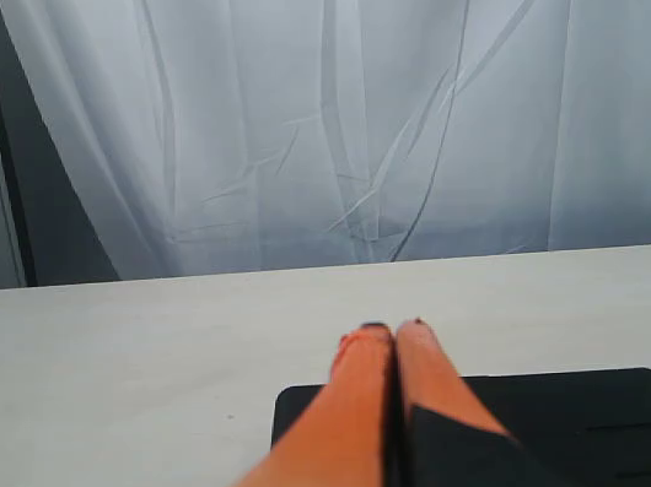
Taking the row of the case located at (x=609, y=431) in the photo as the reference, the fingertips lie above it.
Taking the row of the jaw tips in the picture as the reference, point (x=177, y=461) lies below it.
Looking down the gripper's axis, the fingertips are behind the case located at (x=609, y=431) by 0.214 meters.
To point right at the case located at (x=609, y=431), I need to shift 0.141 meters right and 0.198 meters down.
